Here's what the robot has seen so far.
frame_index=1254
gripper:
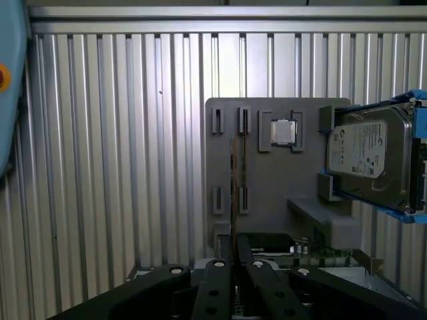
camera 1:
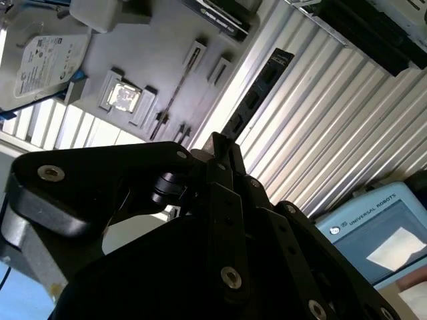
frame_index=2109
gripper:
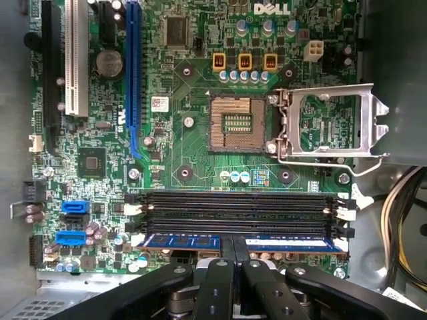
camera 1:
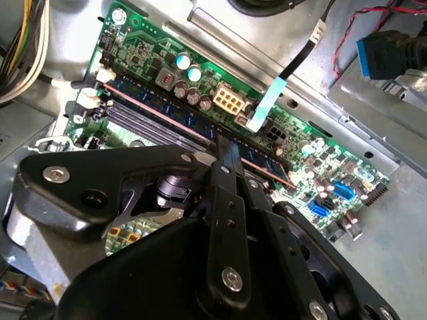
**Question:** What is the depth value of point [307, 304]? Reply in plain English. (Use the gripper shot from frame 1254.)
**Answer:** The z-distance from the camera to point [307, 304] is 10.6 cm.

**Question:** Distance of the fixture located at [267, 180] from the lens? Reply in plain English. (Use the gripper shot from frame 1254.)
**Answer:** In camera coordinates, the fixture located at [267, 180] has a depth of 37.6 cm.

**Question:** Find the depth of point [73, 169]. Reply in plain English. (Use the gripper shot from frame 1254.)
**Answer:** Point [73, 169] appears at a camera distance of 37.2 cm.

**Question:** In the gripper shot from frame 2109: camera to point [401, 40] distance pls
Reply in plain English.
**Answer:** Judging by eye, point [401, 40] is 15.7 cm from the camera.

